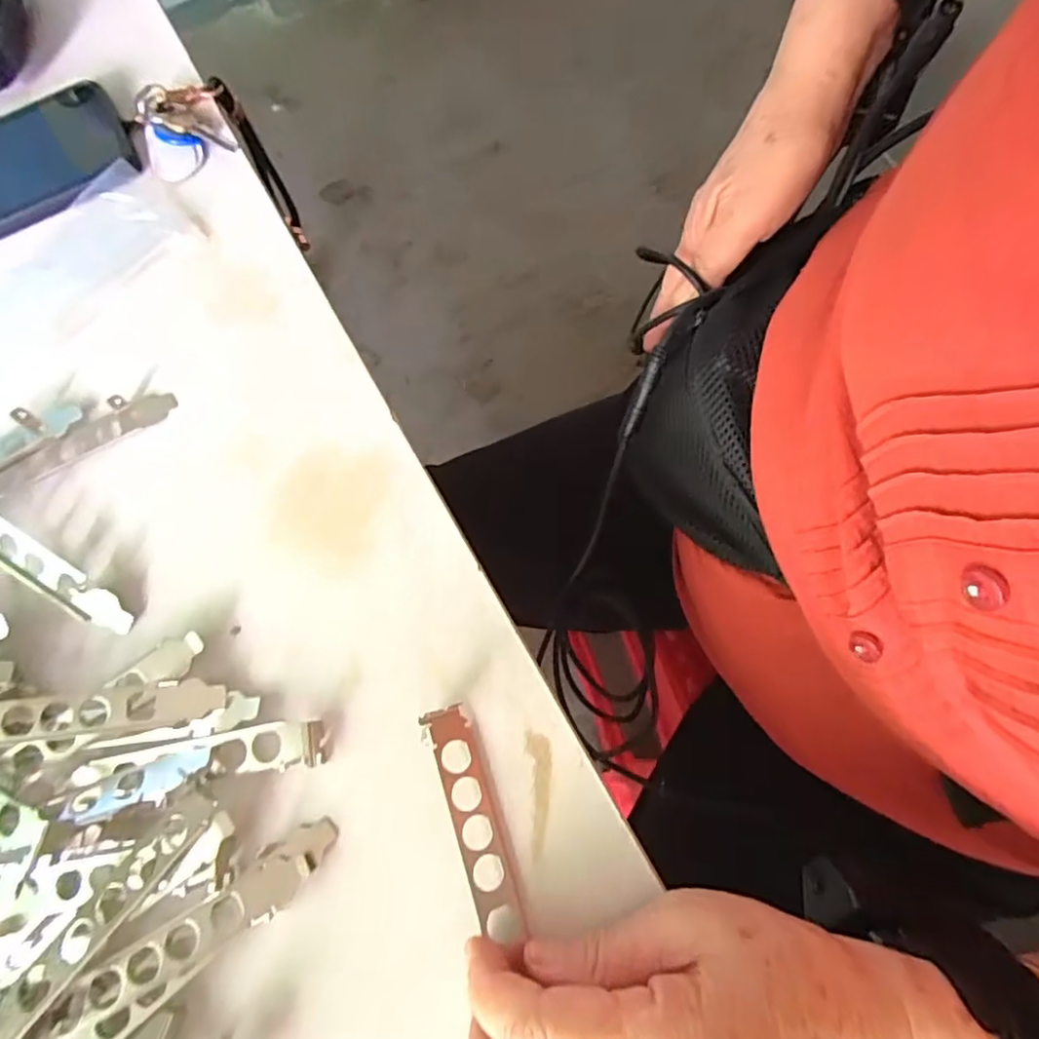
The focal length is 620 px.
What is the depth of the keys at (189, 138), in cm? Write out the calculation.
Edge pixels: (147, 84), (185, 181)
Real span: about 6.2 cm
Apparent span = sqrt((185 - 147)^2 + (181 - 84)^2) = 104 px
Depth = focal length * real span / apparent span = 620 * 6.2 / 104 = 37.0 cm
